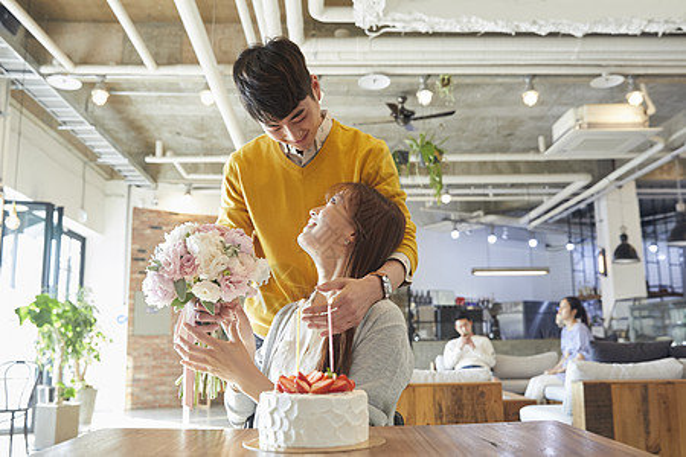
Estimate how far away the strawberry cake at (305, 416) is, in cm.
93.8
